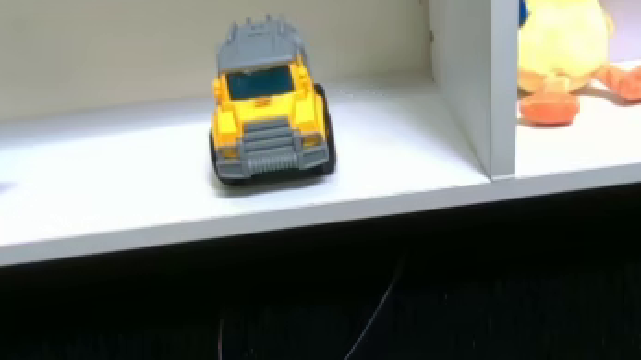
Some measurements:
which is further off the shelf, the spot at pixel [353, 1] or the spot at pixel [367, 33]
The spot at pixel [353, 1] is higher.
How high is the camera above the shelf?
It's 14.6 centimeters up.
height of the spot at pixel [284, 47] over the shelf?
Its height is 6.6 centimeters.
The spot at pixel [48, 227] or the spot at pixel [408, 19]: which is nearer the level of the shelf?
It's the spot at pixel [48, 227].
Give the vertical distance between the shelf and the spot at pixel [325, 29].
Its height is 3.6 centimeters.
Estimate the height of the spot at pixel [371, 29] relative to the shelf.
Its height is 3.2 centimeters.
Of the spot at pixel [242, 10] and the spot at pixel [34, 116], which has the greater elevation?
The spot at pixel [242, 10] is higher.
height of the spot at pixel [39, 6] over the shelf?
Its height is 7.6 centimeters.
